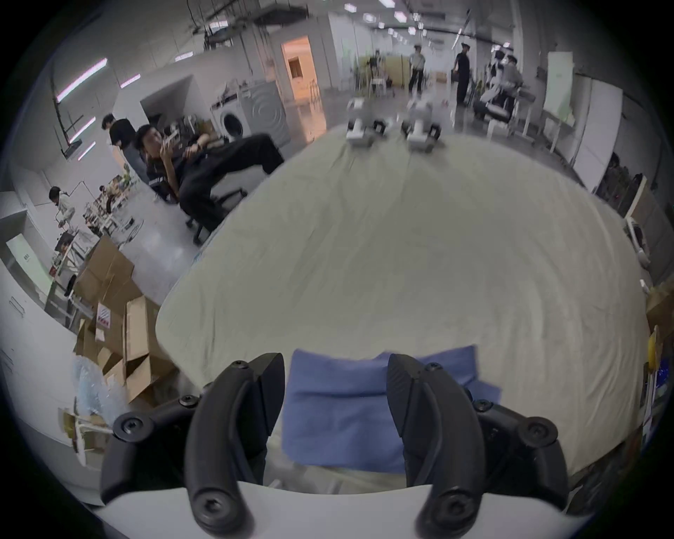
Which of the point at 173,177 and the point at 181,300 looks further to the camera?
the point at 173,177

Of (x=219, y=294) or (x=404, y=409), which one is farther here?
(x=219, y=294)

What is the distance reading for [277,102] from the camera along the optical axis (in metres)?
1.692

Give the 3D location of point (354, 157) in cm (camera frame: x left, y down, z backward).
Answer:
(-6.0, -38.6, -60.6)

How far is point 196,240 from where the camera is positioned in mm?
1176

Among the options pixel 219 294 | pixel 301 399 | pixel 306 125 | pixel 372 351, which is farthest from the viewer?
pixel 306 125

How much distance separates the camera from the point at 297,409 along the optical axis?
0.193 metres

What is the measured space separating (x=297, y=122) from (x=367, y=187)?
3.554m

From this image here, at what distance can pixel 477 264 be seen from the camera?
0.314 m

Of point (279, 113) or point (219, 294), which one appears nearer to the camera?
point (219, 294)

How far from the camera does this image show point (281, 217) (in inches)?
18.55

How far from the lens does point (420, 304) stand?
11.68 inches

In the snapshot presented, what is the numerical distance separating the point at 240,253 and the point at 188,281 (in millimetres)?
157

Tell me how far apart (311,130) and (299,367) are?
310.4 cm

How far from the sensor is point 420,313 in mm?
288

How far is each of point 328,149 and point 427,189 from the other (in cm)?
43.4

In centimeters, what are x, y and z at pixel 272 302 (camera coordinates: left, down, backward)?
(11.3, 5.6, -33.3)

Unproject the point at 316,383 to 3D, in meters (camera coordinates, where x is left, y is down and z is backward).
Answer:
(0.024, 0.129, -0.204)

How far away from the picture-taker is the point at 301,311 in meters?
0.317

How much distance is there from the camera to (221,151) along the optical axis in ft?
2.951

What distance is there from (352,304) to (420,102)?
703mm

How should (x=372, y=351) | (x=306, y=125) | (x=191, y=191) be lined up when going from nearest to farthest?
(x=372, y=351) < (x=191, y=191) < (x=306, y=125)

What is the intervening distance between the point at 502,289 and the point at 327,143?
795 mm
